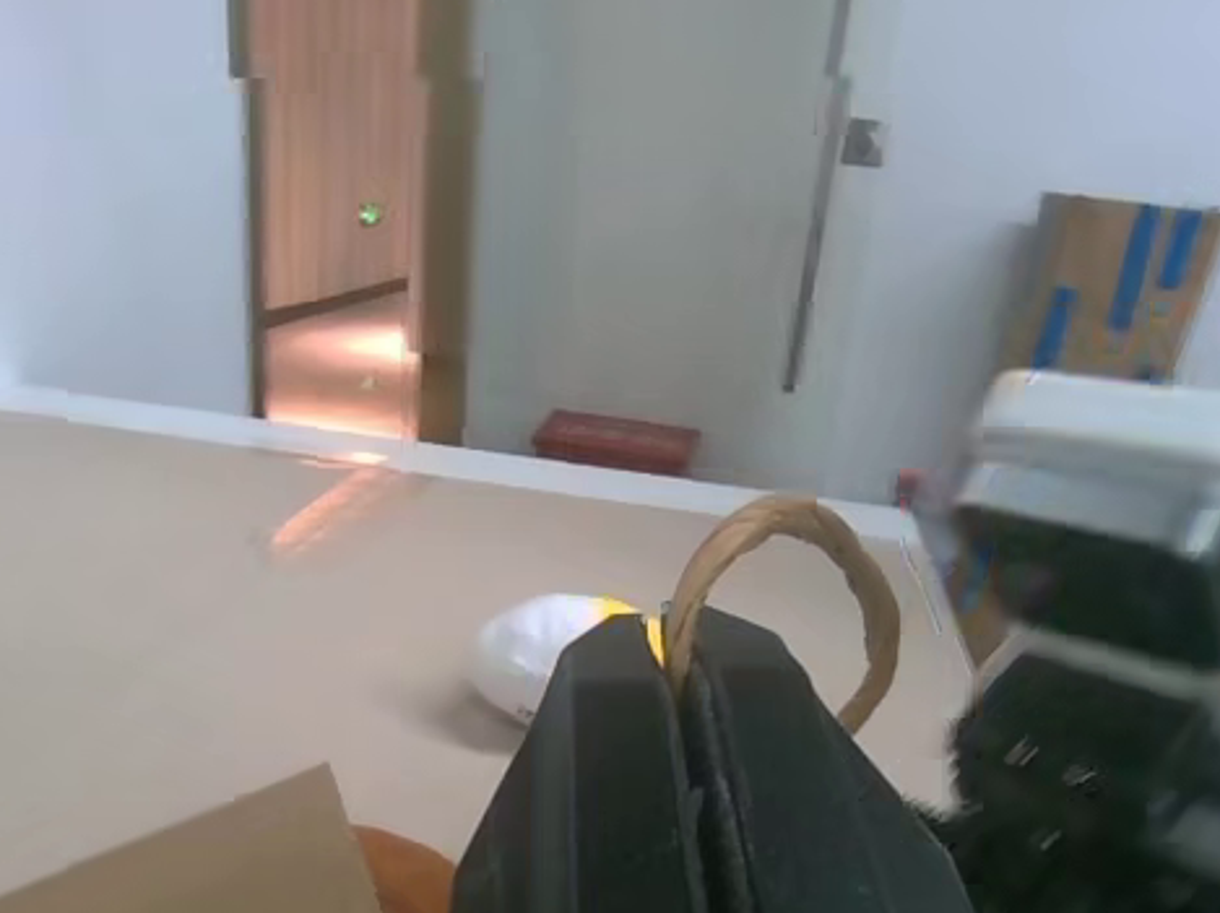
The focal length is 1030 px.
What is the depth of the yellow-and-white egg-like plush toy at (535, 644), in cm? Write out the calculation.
Actual size ~ 6.1 cm
Edges: (483, 697), (585, 595)
Apparent size = sqrt((585 - 483)**2 + (697 - 595)**2) = 144 px
Distance from the camera = focal length * actual size / apparent size = 1030 * 6.1 / 144 = 43.6 cm
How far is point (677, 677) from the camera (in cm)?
8.2
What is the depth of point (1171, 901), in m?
0.179
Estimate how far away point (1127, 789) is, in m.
0.174
